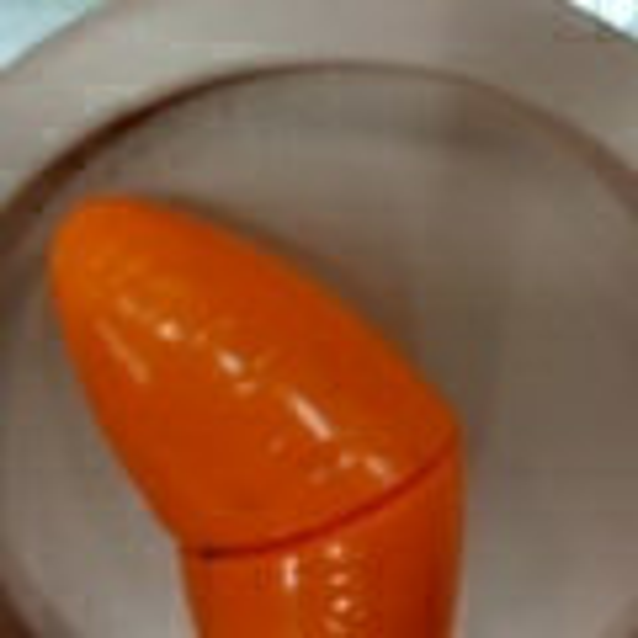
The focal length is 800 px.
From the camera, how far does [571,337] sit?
0.360 ft

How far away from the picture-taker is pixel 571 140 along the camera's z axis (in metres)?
0.097

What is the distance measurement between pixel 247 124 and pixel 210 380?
0.121 feet

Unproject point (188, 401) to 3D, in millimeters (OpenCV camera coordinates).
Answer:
(-15, 5, 76)

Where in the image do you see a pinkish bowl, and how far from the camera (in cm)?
[534, 268], 10.7 cm

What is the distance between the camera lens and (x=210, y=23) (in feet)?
0.301

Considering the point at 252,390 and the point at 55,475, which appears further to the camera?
the point at 55,475

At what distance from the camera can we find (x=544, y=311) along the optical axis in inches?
4.28

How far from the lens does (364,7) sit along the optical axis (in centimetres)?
8.9

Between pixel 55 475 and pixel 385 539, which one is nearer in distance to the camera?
pixel 385 539

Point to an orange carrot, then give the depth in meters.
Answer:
[252,401], 0.080 meters

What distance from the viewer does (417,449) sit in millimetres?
85

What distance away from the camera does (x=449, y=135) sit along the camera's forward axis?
101 mm

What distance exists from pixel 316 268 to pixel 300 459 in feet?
0.136

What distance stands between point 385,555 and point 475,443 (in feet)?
0.149

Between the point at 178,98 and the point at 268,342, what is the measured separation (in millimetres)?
34

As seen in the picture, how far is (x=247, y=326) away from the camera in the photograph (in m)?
0.086

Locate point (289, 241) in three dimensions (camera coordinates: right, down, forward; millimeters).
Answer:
(-7, -14, 107)
